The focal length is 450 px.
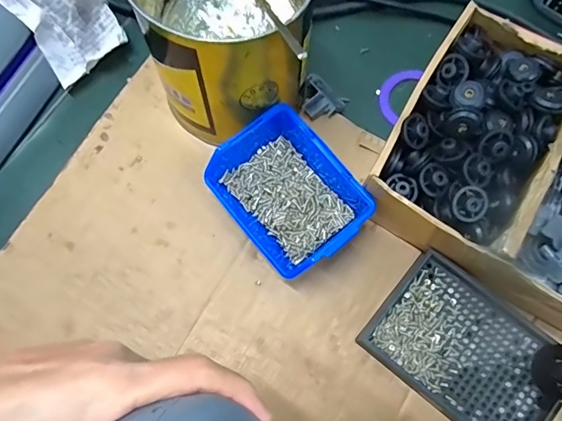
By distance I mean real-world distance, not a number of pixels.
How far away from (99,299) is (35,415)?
0.177m

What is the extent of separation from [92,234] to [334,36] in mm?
271

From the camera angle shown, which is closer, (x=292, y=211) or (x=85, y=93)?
(x=292, y=211)

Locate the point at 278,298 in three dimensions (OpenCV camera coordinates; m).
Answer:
(-0.001, 0.069, 0.343)

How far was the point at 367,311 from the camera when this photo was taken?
33.9cm

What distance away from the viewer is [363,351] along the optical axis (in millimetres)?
331

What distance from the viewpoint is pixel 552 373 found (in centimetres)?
24.9

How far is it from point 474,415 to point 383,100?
0.263m

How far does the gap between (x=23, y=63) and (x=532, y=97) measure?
391 millimetres

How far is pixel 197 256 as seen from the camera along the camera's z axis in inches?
13.83

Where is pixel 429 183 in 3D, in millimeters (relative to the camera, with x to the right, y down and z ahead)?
(102, -18, 306)

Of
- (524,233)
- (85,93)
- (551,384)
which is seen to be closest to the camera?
(551,384)

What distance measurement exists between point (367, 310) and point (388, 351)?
1.41 inches

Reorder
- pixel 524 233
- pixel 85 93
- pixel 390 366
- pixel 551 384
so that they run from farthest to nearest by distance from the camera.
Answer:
pixel 85 93
pixel 390 366
pixel 524 233
pixel 551 384

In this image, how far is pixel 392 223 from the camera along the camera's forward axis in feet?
1.168

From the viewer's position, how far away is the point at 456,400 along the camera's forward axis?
307 mm

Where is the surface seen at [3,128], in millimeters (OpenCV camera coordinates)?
(-223, -65, 372)

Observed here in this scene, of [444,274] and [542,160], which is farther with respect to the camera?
[444,274]

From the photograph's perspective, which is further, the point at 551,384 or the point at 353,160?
the point at 353,160

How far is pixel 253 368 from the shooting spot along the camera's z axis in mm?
328

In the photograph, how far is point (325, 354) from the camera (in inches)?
13.05

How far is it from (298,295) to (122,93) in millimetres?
227

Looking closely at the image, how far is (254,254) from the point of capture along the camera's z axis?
35.3cm
